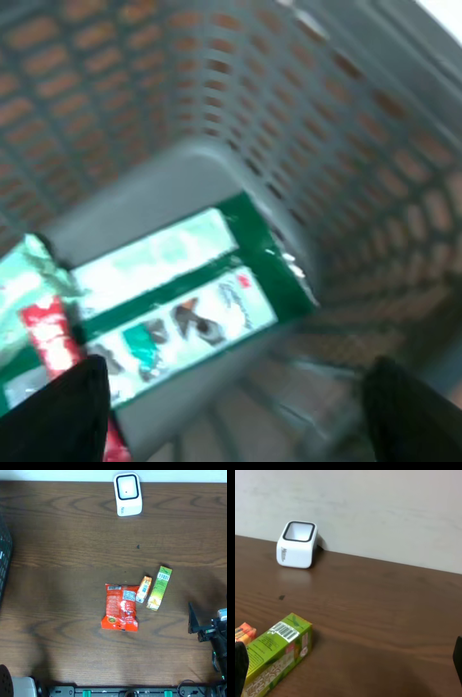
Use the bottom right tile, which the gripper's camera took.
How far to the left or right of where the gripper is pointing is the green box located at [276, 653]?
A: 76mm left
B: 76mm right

A: 76mm left

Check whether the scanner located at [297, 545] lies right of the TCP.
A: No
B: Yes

A: No

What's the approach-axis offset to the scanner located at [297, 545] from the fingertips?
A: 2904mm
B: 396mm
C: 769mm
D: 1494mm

B: 396mm

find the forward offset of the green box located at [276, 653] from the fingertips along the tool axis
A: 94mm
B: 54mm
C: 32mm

A: 94mm

